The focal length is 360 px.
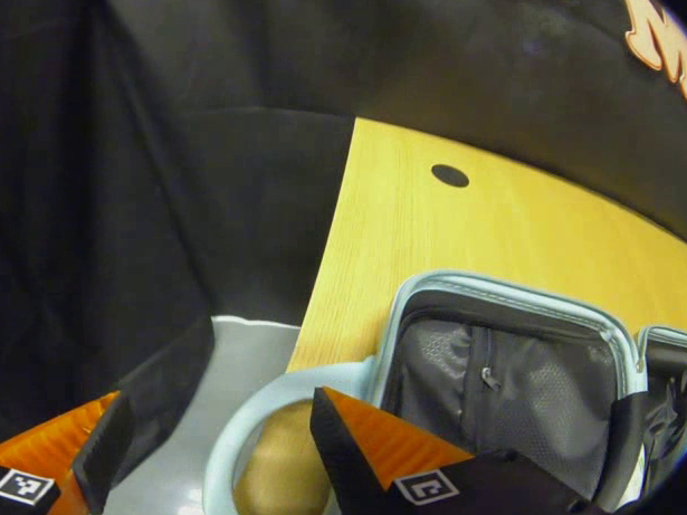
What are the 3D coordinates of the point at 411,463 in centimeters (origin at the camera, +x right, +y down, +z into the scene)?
(2.6, 6.6, 8.8)

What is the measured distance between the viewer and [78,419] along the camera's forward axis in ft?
0.27

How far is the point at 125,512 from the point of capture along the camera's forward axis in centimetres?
52.5

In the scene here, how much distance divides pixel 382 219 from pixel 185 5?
1.359 feet

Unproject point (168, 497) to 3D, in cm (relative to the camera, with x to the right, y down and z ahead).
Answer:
(-34.6, 65.6, 58.8)

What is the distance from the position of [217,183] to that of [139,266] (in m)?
0.22

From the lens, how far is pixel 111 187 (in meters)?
0.45

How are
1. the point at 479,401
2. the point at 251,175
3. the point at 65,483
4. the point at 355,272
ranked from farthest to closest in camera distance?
the point at 251,175, the point at 355,272, the point at 479,401, the point at 65,483

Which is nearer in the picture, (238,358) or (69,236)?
(69,236)

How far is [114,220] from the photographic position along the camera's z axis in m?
0.48

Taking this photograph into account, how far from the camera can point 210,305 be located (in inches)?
33.93

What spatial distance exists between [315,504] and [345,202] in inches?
12.43

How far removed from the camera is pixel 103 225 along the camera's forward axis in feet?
1.51

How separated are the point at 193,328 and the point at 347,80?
2.183ft

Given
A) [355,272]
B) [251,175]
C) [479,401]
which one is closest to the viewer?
[479,401]

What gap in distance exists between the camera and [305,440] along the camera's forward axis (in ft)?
0.64

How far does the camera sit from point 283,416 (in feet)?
0.66

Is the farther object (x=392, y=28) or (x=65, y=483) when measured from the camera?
(x=392, y=28)

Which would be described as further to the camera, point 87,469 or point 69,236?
point 69,236

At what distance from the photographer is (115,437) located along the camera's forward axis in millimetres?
90

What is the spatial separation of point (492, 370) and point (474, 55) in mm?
444

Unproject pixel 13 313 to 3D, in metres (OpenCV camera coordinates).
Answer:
(-0.448, 0.096, 0.334)

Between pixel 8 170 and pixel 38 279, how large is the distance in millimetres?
196
